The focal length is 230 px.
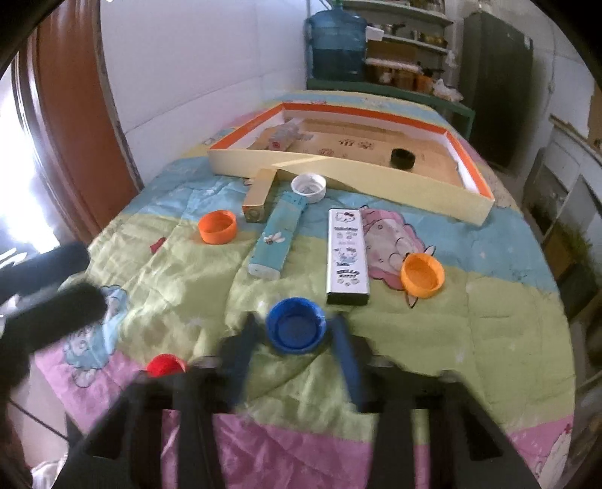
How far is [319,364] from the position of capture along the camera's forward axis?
11.2 cm

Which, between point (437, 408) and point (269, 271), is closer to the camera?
point (437, 408)

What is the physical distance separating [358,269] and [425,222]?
0.298 ft

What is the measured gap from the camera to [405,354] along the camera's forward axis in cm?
11.1

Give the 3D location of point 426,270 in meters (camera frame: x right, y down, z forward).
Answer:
(0.088, 0.009, 0.141)

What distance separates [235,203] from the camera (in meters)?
0.20

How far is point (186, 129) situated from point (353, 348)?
0.39m

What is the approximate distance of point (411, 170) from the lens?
9.17 inches

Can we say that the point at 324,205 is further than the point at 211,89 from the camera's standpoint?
No

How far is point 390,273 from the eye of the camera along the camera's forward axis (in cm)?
14.8

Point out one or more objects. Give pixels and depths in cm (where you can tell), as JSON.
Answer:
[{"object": "white cap", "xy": [309, 187], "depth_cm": 20.2}, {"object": "dark fridge", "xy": [493, 79]}, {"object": "small box", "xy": [282, 137], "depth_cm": 26.0}, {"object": "shallow cardboard tray", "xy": [444, 199], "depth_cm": 17.5}, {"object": "black cap", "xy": [403, 158], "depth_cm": 24.3}, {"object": "blue cap", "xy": [295, 329], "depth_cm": 12.3}]

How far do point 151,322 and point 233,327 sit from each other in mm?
58

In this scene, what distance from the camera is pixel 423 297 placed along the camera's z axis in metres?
0.13

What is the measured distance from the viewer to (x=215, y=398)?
62 mm

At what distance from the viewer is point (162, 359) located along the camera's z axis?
103mm

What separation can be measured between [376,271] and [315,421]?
0.10 meters

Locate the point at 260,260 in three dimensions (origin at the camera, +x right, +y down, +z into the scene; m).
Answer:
(-0.024, 0.002, 0.148)
